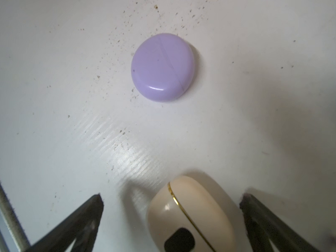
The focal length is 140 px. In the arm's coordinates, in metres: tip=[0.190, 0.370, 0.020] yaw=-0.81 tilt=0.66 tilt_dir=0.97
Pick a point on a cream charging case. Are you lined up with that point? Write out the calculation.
Cream charging case: at (192, 216)
Going straight down, the gripper lands at: (170, 202)
Error right in the image ≈ 0.014 m
Error up in the image ≈ -0.004 m
Image right, in the arm's axes = (cos(yaw), sin(yaw)) = (cos(-0.81), sin(-0.81)) = (0.689, -0.724)
Image up, in the arm's axes = (-sin(yaw), cos(yaw)) = (0.724, 0.689)
Move = error right × image right + error up × image up = 0.014 × (0.689, -0.724) + (-0.004) × (0.724, 0.689) = (0.007, -0.013) m
Goal = tip + move = (0.190, 0.370) + (0.007, -0.013) = (0.197, 0.357) m
Distance to move = √(0.007² + (-0.013)²) = 0.015 m
Lined up (within 0.02 m)? 0.015 < 0.02, so yes
